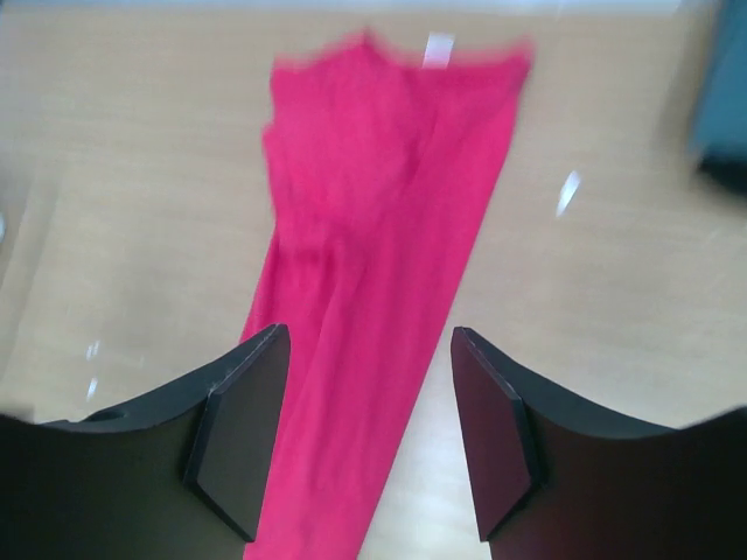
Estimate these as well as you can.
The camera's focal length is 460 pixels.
For reaching the red cloth @ <385, 146>, does the small white tag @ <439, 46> go up or down in the picture?
Answer:
Down.
Which way do you shift the gripper sideways to narrow the gap between it and the small white tag?
Answer:
Right.
Quick question: if the gripper goes left, does it move toward the red cloth @ <385, 146>? Yes or no?
Answer:
No.
If the gripper were moved 31 cm forward, would its fingertips stop short of the small white tag? Yes or no?
Answer:
Yes.
